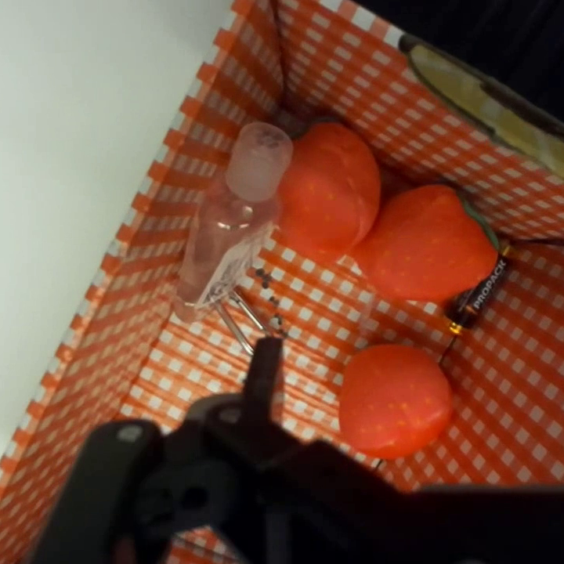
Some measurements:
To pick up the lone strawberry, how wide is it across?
Looks like 4.9 centimetres.
